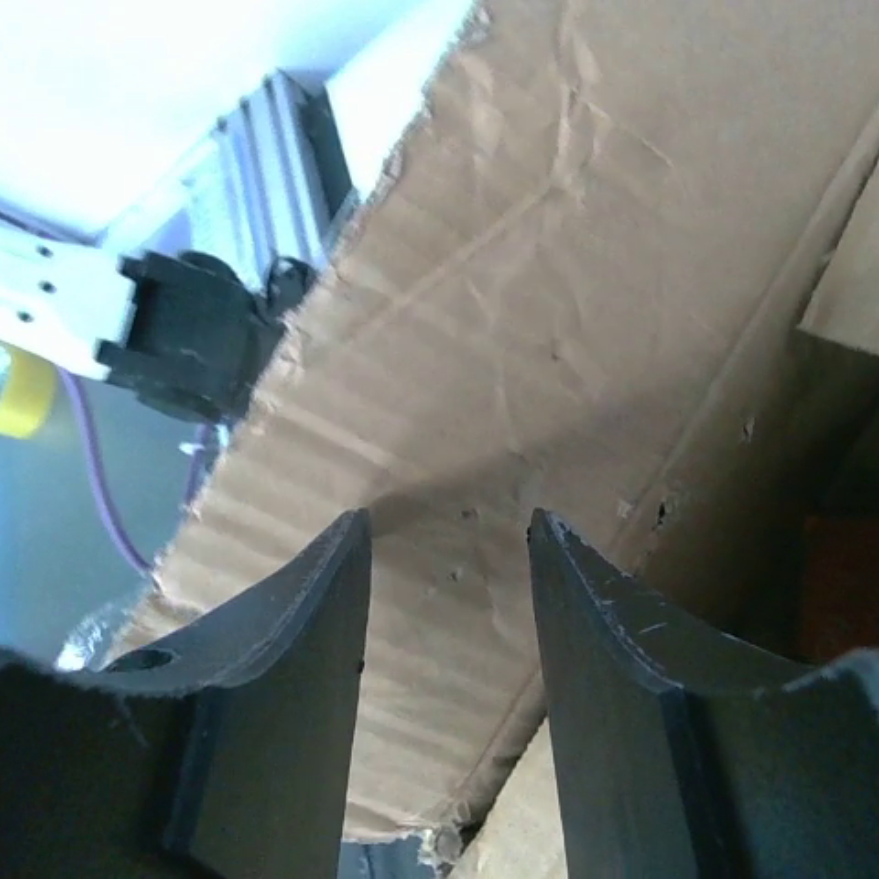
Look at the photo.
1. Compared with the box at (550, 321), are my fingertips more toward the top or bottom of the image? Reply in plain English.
The fingertips are nearer the bottom of the image than the box at (550, 321).
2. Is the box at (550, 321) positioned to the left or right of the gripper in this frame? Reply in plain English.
Hmm, right.
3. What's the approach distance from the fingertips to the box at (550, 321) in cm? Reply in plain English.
It's 3.8 cm.
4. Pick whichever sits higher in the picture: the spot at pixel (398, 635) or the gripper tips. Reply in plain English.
In the picture, the gripper tips appear higher than the spot at pixel (398, 635).
